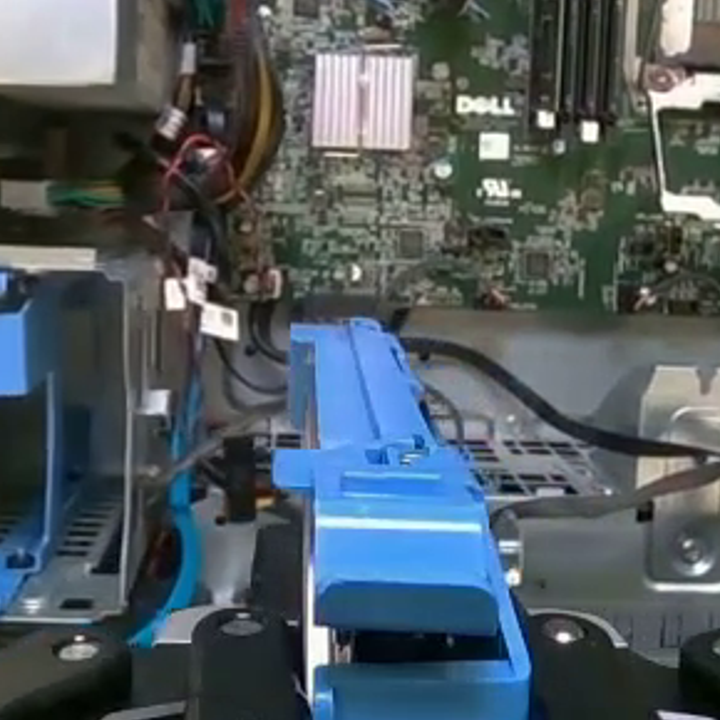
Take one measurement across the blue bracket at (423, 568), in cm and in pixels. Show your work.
Actual size ≈ 2.1 cm
Endpoints: (312, 587), (498, 557)
Apparent size = sqrt((498 - 312)^2 + (587 - 557)^2) = 188 px
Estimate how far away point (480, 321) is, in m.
0.47
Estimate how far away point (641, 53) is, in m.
0.45
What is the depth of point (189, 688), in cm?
10.0
